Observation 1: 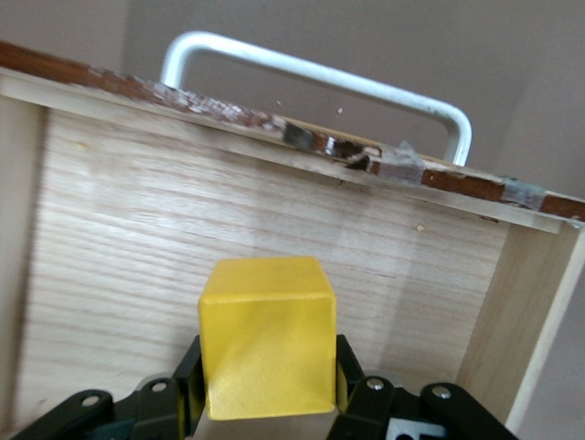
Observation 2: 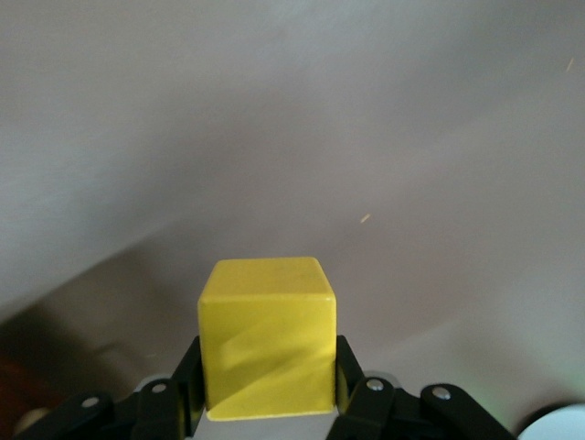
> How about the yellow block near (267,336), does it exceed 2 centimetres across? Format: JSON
{"result": true}
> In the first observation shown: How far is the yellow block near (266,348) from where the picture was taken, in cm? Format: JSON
{"result_cm": 12.3}
